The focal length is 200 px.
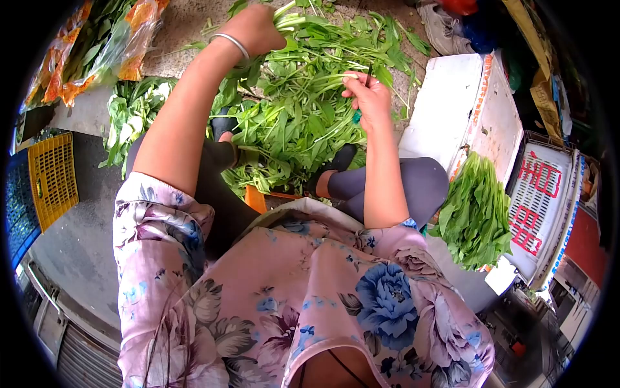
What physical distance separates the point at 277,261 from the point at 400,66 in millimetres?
673

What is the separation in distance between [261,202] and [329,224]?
0.29 metres

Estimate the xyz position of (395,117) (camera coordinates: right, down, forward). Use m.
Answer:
(0.266, -0.270, 0.547)

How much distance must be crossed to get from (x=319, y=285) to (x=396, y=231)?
182 millimetres

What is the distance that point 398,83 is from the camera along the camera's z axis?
525 millimetres

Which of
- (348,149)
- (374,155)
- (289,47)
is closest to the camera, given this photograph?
(374,155)

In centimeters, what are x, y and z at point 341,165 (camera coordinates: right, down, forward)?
(10.1, -12.6, 65.5)

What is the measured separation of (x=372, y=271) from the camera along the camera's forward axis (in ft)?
0.68

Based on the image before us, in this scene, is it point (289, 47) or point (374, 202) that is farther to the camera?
point (289, 47)

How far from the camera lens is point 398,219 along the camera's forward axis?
312 millimetres

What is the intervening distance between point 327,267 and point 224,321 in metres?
0.12

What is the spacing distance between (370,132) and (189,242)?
0.31 m

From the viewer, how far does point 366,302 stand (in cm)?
18.1

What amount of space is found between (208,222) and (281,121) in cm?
35.3

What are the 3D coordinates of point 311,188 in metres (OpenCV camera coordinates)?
(0.002, -0.049, 0.704)

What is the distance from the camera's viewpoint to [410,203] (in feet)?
1.25

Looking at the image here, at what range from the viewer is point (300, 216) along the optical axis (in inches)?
16.74

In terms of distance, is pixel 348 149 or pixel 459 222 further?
pixel 348 149

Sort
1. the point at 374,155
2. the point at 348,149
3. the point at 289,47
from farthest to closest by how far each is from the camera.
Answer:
the point at 348,149 → the point at 289,47 → the point at 374,155

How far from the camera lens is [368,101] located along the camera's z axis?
11.04 inches

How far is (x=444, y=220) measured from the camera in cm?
35.1

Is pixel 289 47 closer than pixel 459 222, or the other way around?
pixel 459 222

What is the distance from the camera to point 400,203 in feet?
1.04
